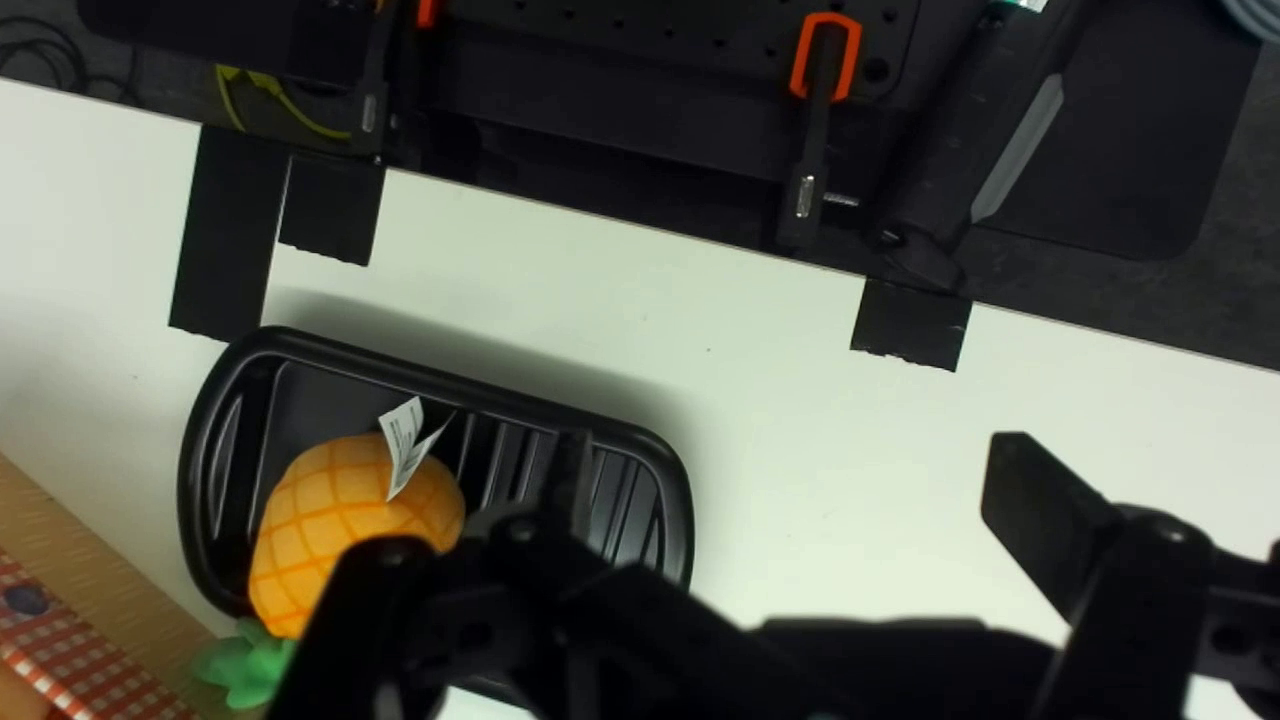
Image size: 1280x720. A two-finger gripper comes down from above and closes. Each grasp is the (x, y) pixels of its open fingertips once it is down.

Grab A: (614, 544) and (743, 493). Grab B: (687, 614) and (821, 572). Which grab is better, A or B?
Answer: A

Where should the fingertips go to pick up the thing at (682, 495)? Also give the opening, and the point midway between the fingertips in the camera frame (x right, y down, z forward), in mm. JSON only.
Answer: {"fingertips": [[634, 489], [712, 461]], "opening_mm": 42, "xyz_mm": [15, 57, 364]}

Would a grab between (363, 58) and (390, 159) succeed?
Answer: No

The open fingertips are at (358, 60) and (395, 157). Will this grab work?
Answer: No

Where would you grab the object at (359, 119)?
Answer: [[340, 92], [418, 112]]

